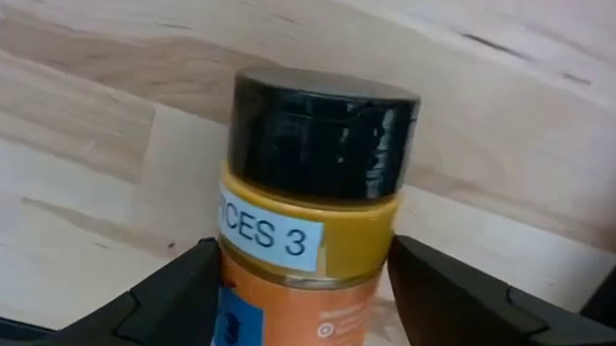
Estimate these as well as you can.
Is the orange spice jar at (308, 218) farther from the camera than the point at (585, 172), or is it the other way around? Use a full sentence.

Of the two, the orange spice jar at (308, 218) and the point at (585, 172), the farther is the point at (585, 172).

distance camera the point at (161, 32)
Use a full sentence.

The image puts the point at (161, 32) at a depth of 11.2 cm.

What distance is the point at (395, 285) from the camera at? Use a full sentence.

The point at (395, 285) sits 11.2 cm from the camera.

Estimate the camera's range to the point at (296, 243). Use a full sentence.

The estimated depth of the point at (296, 243) from the camera is 8.9 cm.

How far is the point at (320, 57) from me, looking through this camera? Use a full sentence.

The point at (320, 57) has a depth from the camera of 11.9 cm.

